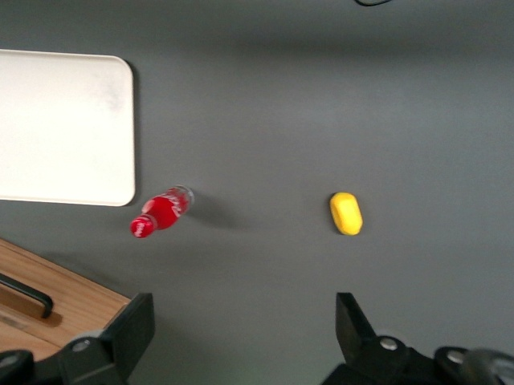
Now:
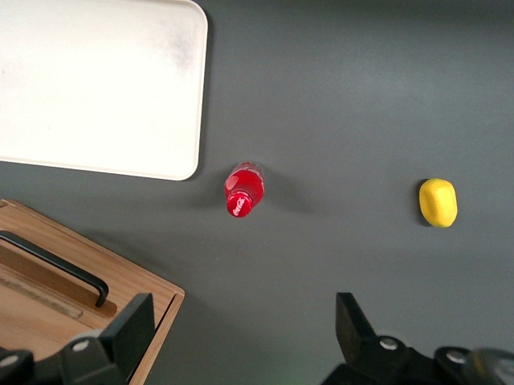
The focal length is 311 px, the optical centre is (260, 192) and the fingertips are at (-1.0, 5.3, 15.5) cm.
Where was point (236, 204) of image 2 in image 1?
[136, 228]
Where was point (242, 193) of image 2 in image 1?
[142, 218]
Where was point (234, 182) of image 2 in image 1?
[149, 207]
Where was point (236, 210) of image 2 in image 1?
[137, 232]
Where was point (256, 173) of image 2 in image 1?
[170, 199]
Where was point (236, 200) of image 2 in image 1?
[136, 224]
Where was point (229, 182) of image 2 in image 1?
[145, 207]
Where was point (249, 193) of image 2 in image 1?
[152, 218]
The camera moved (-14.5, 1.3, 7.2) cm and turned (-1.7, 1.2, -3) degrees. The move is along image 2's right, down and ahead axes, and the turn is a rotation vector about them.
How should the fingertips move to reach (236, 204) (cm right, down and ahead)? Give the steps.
Same point in image 1: (136, 228)
Lens distortion: small
Corrected for the turn = (136, 228) rotated by (1.7, -1.2, 3) degrees = (127, 212)
Shift in x = 127 - 236 = -109 px
Pixels from centre = 127 - 260 = -133 px
Depth = (focal length × move right - pixels from centre × move ahead) / shift = (311 × (-14.5) - (-133) × 7.2) / (-109) = (-4509.5 - (-957.6)) / (-109) = -3551.9 / (-109) = 32.6 cm
Right of the camera = (x - centre x) × depth / focal length = (236 - 260) × 32.6 / 311 = -2.5 cm
Down from the camera = (y - centre y) × depth / focal length = (204 - 192) × 32.6 / 311 = 1.3 cm
From the fingertips = (right, down, depth) - fingertips = (-2.5, 1.3, 32.6) - (-1.0, 5.3, 15.5) = (-1.5, -4.0, 17.1) cm
Is that point where the fingertips would close? no
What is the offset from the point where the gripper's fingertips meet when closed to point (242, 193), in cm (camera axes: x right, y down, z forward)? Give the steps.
Same point in image 1: (142, 218)
Lens distortion: small
Corrected for the turn = (142, 218) rotated by (1.7, -1.2, 3) degrees = (134, 202)
Shift in x = 134 - 242 = -108 px
Pixels from centre = 134 - 260 = -126 px
Depth = (focal length × move right - pixels from centre × move ahead) / shift = (311 × (-14.5) - (-126) × 7.2) / (-108) = (-4509.5 - (-907.2)) / (-108) = -3602.3 / (-108) = 33.4 cm
Right of the camera = (x - centre x) × depth / focal length = (242 - 260) × 33.4 / 311 = -1.9 cm
Down from the camera = (y - centre y) × depth / focal length = (193 - 192) × 33.4 / 311 = 0.1 cm
From the fingertips = (right, down, depth) - fingertips = (-1.9, 0.1, 33.4) - (-1.0, 5.3, 15.5) = (-0.9, -5.2, 17.9) cm
Is that point where the fingertips would close? no
